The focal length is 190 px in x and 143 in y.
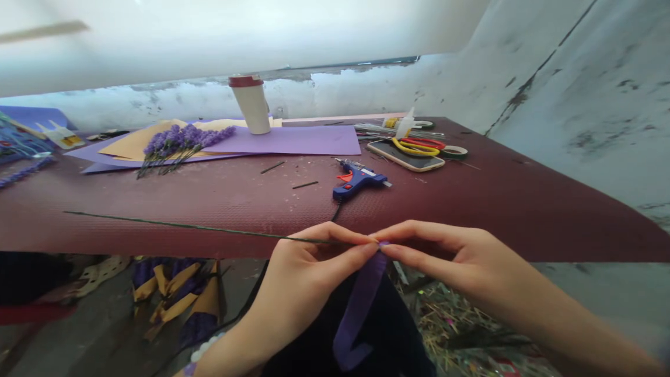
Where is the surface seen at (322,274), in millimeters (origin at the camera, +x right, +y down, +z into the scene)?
(-10, 83, 142)

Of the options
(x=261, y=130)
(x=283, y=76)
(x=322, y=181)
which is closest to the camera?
(x=322, y=181)

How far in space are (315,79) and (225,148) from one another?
467mm

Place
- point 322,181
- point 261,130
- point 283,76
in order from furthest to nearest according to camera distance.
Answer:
point 283,76, point 261,130, point 322,181

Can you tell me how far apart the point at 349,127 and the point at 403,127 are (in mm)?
156

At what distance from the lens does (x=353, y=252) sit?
161 millimetres

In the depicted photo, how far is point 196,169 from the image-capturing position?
0.37 m

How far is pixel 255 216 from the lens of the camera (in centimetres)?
27.5

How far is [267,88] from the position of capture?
1.999 ft

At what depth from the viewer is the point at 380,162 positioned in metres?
0.42

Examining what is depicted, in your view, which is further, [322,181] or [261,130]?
[261,130]

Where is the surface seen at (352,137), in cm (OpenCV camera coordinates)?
(4.5, -18.4, 50.8)

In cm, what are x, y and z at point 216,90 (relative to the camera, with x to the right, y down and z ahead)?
(-42.2, -47.1, 58.0)

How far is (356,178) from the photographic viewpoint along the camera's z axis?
1.098ft

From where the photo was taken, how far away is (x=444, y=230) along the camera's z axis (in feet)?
0.54

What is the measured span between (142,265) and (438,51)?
70.52 inches

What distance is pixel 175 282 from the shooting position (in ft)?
2.71

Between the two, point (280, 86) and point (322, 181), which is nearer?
point (322, 181)

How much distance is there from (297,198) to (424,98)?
0.78m

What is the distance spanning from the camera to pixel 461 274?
144mm

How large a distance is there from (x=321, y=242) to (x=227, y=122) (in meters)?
0.64

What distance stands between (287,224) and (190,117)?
0.79m
